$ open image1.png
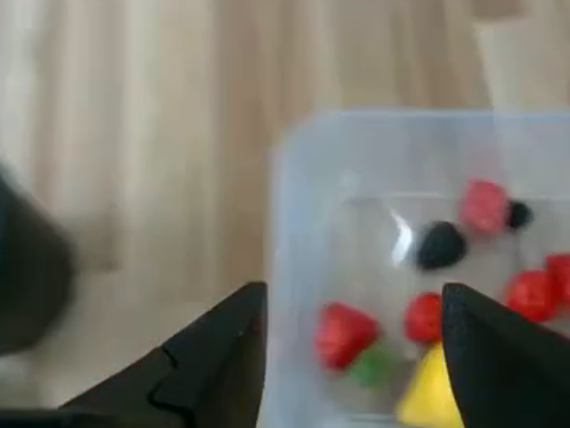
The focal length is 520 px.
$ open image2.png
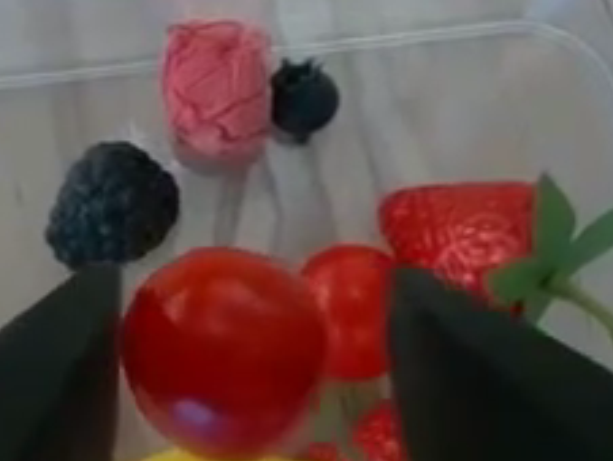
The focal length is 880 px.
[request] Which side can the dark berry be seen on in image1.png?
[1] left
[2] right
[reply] 2
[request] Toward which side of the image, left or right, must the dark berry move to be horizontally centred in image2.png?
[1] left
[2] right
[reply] 2
